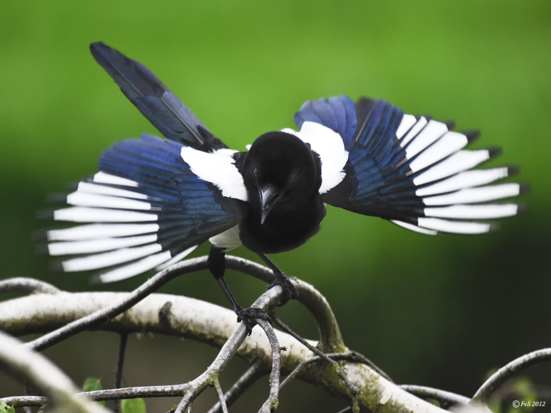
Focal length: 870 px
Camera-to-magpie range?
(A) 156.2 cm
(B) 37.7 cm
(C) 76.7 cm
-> C
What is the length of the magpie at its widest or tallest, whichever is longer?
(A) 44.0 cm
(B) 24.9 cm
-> A
